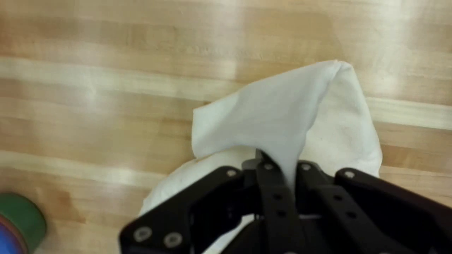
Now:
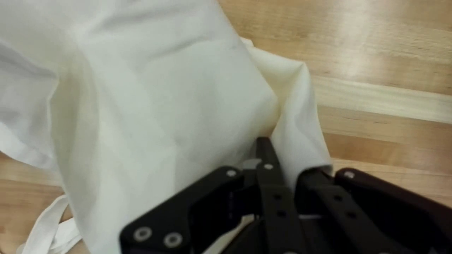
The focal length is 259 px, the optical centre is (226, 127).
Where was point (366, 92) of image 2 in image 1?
[379, 105]
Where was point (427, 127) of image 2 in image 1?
[436, 134]
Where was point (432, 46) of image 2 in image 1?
[435, 66]
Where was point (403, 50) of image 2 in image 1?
[408, 70]
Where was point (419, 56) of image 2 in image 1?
[424, 75]
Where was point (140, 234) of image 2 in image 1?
on the gripper
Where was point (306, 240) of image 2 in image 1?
on the gripper
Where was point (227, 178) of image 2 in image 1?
on the gripper
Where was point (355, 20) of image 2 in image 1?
[365, 48]
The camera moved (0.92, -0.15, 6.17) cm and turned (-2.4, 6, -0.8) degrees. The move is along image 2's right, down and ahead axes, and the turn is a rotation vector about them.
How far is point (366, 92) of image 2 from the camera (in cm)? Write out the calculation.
Same point in image 1: (379, 105)
Lens distortion: small
Corrected for the turn = (379, 105) rotated by (2.4, -6, 0.8) degrees = (345, 97)
Shift in x = 345 - 366 = -21 px
Pixels from centre = 345 - 226 = 119 px
Depth = (focal length * move right - pixels from centre * move ahead) / shift = (259 * 0.92 - 119 * 6.17) / (-21) = (238.28 - 734.23) / (-21) = -495.95 / (-21) = 23.6 cm
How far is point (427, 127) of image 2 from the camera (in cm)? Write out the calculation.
Same point in image 1: (436, 134)
Lens distortion: small
Corrected for the turn = (436, 134) rotated by (2.4, -6, 0.8) degrees = (394, 126)
Shift in x = 394 - 427 = -33 px
Pixels from centre = 394 - 226 = 168 px
Depth = (focal length * move right - pixels from centre * move ahead) / shift = (259 * 0.92 - 168 * 6.17) / (-33) = (238.28 - 1036.56) / (-33) = -798.28 / (-33) = 24.2 cm
